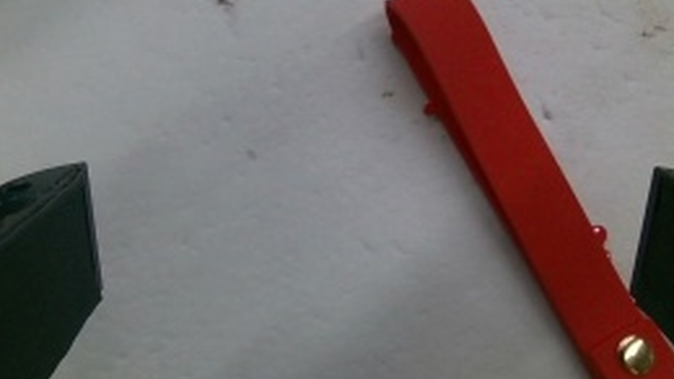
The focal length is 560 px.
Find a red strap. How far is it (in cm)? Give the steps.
Pixel: (514, 172)
Edges: (504, 223), (569, 185)
Apparent size = sqrt((569 - 504)**2 + (223 - 185)**2) = 75 px
Physical size ~ 1.8 cm
Distance = focal length * physical size / apparent size = 560 * 1.8 / 75 = 13.4 cm
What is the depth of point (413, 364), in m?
0.124
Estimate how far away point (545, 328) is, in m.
0.128
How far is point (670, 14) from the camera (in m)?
0.155
